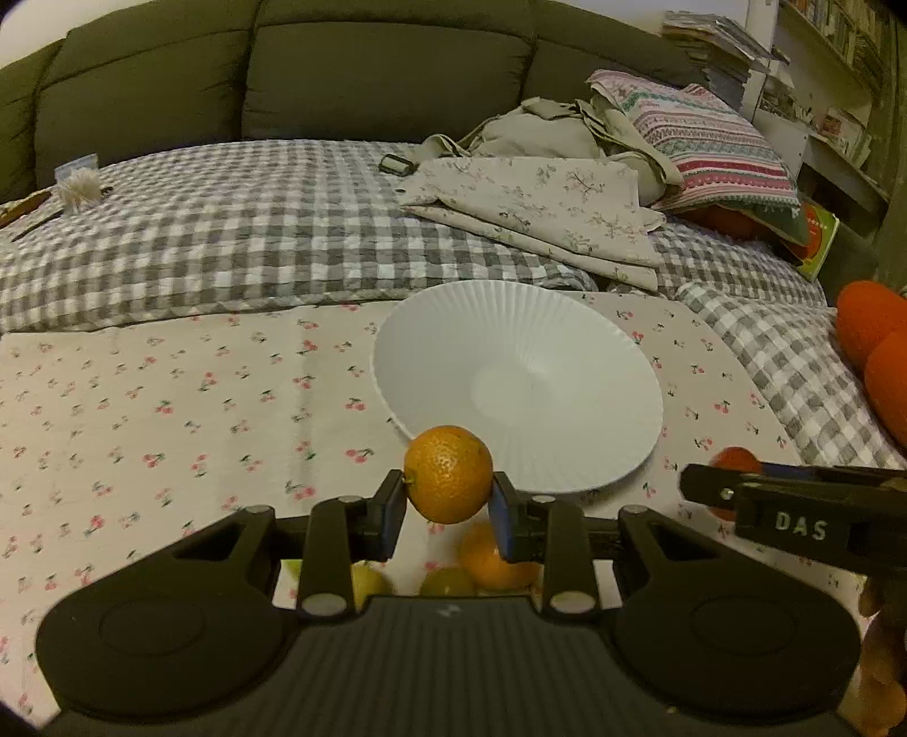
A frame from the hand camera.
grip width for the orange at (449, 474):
3.2 cm
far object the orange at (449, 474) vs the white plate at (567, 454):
the white plate
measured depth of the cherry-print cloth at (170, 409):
27.1 cm
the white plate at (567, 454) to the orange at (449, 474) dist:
15.0 cm
